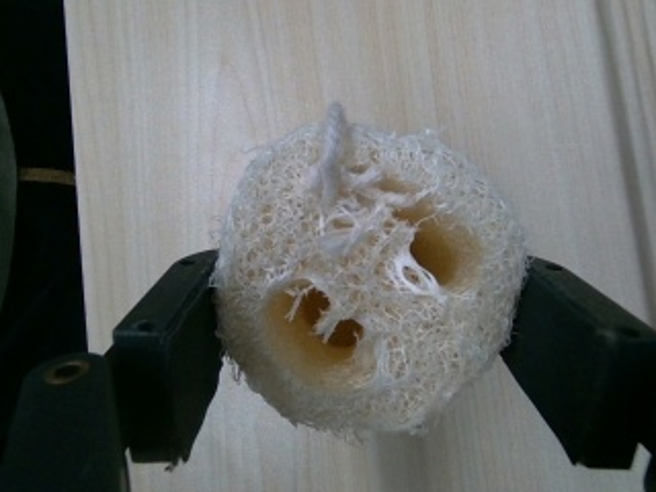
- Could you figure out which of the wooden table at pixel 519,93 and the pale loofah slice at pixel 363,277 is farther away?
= wooden table
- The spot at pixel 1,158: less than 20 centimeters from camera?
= No
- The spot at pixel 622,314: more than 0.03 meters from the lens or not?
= Yes
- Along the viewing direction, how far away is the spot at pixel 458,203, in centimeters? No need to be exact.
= 7
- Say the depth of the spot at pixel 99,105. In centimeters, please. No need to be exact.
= 18
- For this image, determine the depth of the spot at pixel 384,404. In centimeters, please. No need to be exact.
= 7
